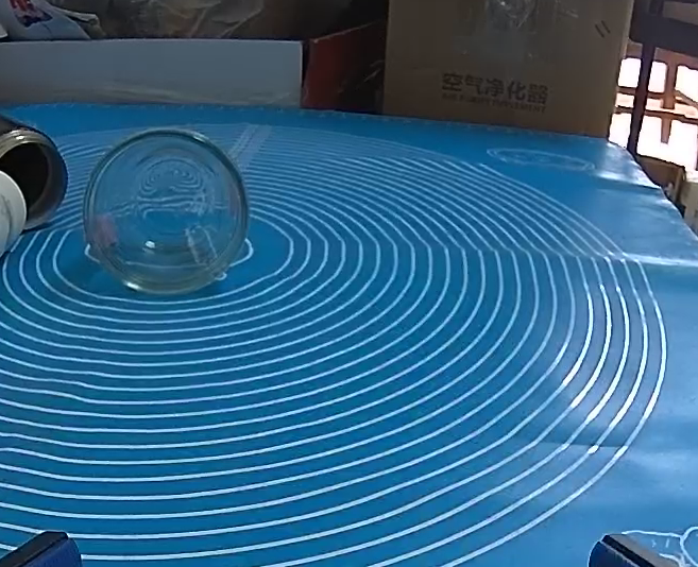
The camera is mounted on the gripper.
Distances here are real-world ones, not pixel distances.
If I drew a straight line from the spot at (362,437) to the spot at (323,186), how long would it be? 28.8 centimeters.
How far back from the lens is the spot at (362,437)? 29.8 centimeters.
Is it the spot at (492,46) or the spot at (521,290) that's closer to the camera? The spot at (521,290).
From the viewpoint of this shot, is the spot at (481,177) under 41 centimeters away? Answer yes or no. No.
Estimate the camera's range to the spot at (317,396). 32.1 centimeters.
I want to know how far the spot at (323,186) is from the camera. 55.5 centimeters.
